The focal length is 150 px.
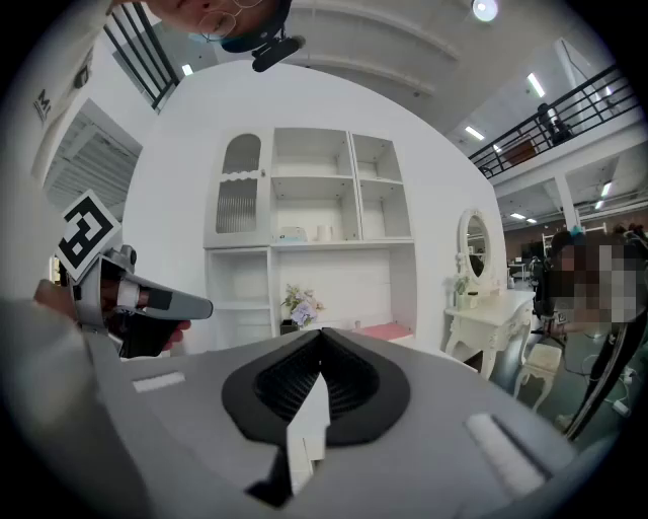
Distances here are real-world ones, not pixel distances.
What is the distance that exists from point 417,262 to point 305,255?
2.076 ft

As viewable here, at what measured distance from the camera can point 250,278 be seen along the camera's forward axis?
2.706 feet

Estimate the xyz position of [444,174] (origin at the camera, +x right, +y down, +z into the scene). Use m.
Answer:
(1.138, -0.759, 1.099)

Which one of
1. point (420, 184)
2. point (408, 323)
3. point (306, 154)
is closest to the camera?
point (408, 323)

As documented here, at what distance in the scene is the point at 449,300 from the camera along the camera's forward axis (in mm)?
1029

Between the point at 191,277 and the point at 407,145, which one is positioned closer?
the point at 191,277

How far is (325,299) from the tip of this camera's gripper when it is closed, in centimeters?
82.2

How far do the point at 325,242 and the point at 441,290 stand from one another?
1056 millimetres

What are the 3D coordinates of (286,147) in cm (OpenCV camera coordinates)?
(-22.2, -66.0, 80.0)

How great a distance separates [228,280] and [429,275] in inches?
52.92

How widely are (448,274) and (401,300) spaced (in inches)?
23.20

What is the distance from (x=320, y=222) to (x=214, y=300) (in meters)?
0.71

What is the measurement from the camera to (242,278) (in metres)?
0.82

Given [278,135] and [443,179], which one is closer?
[278,135]

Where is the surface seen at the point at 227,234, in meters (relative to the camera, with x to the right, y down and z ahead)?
(-0.408, -0.093, 0.591)

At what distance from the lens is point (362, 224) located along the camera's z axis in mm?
696

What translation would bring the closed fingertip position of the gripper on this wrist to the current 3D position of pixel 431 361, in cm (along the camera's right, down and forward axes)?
(6.0, -0.2, -5.0)

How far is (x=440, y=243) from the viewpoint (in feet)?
3.42

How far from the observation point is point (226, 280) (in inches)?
28.61

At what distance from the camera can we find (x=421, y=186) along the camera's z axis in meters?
1.04

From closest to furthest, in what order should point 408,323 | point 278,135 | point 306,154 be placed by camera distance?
1. point 278,135
2. point 408,323
3. point 306,154

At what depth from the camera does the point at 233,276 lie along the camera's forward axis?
80.9 centimetres

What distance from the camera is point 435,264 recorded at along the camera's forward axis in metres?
1.02

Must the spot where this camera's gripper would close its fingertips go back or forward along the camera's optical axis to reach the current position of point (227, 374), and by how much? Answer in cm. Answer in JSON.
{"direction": "back", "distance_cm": 5.9}

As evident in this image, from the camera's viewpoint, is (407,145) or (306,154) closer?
(306,154)

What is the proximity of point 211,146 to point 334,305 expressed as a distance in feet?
4.66

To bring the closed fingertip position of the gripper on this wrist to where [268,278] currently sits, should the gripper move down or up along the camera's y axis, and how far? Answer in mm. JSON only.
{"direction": "down", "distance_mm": 39}
